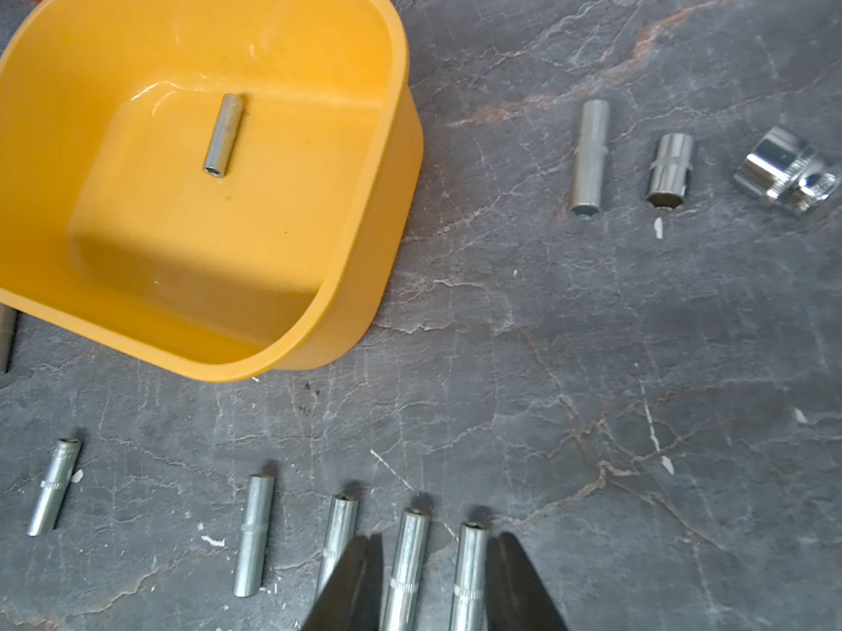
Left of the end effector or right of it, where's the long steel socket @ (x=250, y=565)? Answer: Left
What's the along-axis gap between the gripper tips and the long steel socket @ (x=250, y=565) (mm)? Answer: 67 mm
